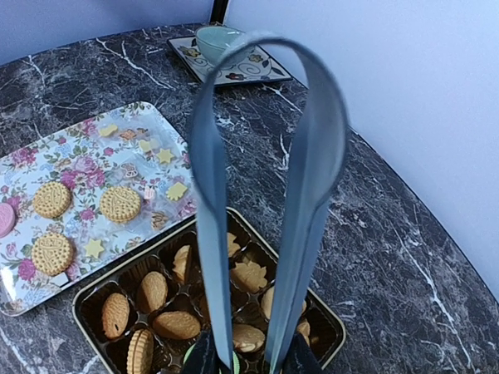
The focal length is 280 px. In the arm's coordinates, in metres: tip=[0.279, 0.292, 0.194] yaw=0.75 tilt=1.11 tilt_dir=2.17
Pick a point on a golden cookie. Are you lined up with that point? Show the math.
Golden cookie: at (51, 255)
Going straight down, the gripper lands at: (250, 344)
Offset right in the picture ~ -0.161 m
Offset up in the picture ~ 0.084 m
Picture right, in the arm's axes = (cos(yaw), sin(yaw)) = (cos(0.75), sin(0.75)) = (0.732, 0.682)
Picture up, in the arm's axes = (-sin(yaw), cos(yaw)) = (-0.682, 0.732)
Move = offset right * picture right + offset up * picture up = -0.161 * (0.732, 0.682) + 0.084 * (-0.682, 0.732) = (-0.175, -0.048) m
Target = tip + move = (0.279, 0.292) + (-0.175, -0.048) = (0.104, 0.244) m
Length of the move = sqrt((-0.175)**2 + (-0.048)**2) = 0.181 m
Lined up (within 0.02 m)? 0.181 >= 0.02, so no
